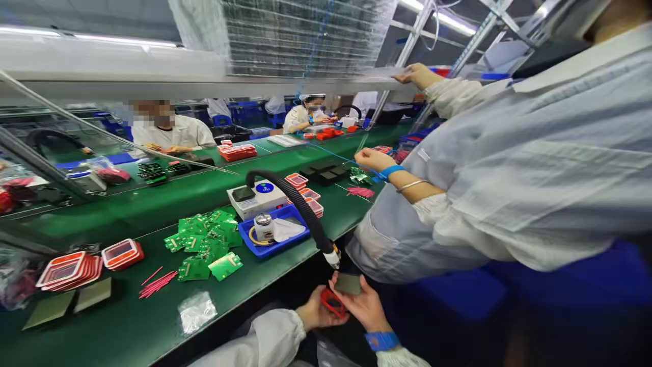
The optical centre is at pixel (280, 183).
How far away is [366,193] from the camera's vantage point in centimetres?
69.8

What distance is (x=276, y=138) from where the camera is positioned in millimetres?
1280

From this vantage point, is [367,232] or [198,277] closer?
[198,277]

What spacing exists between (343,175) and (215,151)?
3.045 feet

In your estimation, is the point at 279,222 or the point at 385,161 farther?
the point at 279,222

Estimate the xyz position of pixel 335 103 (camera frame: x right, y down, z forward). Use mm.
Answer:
(1310, -2549, 3899)

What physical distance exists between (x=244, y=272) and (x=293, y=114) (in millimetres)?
1520

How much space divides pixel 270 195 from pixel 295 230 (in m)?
0.171

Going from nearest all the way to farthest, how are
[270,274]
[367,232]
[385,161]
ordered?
[385,161]
[270,274]
[367,232]

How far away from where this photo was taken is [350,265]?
0.734 m

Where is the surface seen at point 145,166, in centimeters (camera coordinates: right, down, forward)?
(-68.2, -11.9, 82.2)

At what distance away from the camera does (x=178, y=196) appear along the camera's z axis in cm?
73.5

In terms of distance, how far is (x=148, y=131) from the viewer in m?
0.988

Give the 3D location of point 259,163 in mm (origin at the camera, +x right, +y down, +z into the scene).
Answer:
(-233, -296, 1800)

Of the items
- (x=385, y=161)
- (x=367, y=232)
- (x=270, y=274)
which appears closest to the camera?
(x=385, y=161)

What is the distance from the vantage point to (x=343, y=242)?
70.1cm

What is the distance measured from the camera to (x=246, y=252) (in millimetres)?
460

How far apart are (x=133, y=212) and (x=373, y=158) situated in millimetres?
935

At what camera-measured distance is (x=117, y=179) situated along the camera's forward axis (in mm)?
757

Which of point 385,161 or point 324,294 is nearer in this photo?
point 385,161

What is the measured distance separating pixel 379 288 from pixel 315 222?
77.6cm

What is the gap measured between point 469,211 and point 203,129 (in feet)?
4.208

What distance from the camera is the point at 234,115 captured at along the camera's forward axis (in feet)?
13.997
